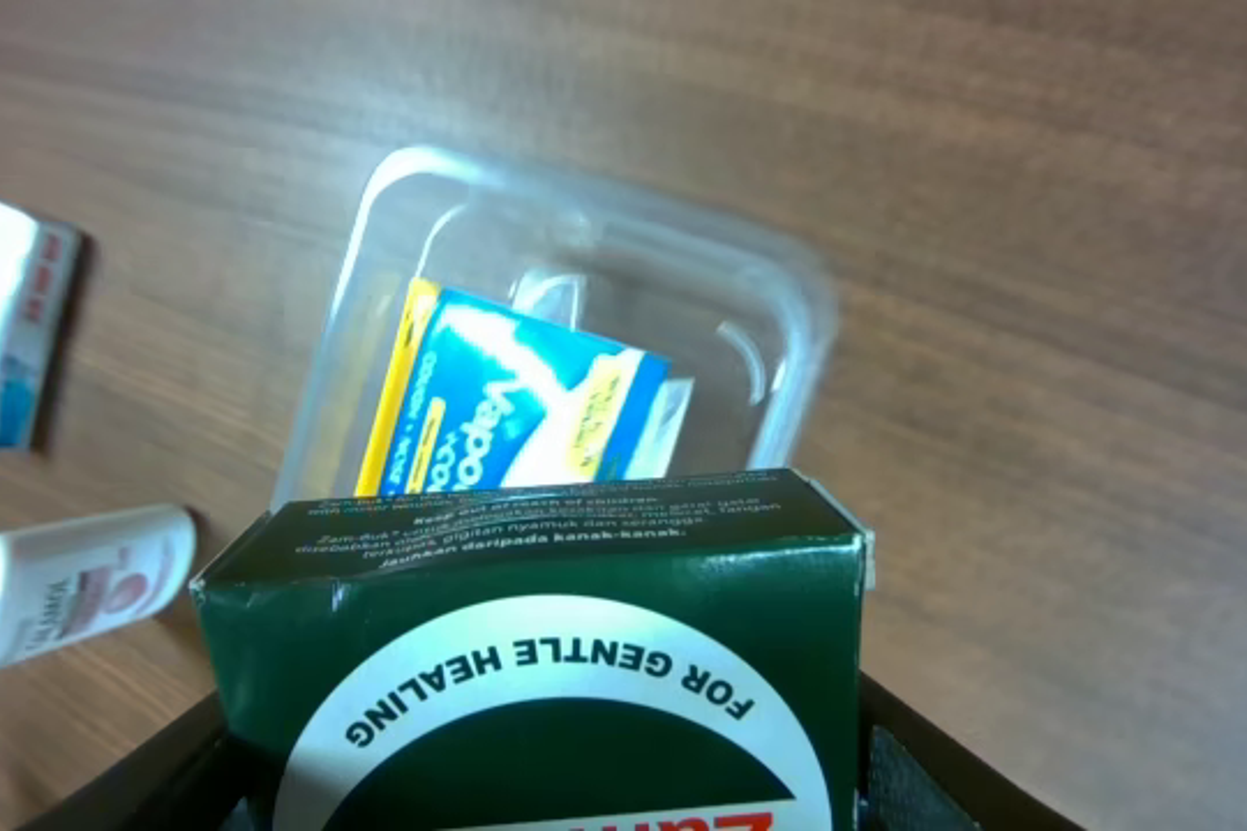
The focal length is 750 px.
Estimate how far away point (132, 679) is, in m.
0.37
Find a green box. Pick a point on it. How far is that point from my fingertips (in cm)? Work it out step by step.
Where the fingertips would meet: pixel (571, 687), depth ≈ 9.5 cm
Green box: pixel (541, 656), depth ≈ 6.9 cm
Ahead = object depth - fingertip depth = 6.9 - 9.5 = -2.6 cm
Right of the fingertips ≈ -0.3 cm
Down from the fingertips ≈ -1.2 cm
Straight-line distance = √(ahead² + right² + down²) = √((-2.6)² + (-0.3)² + (-1.2)²) = 2.9 cm
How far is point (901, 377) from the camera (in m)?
0.26
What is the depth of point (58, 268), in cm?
37.2
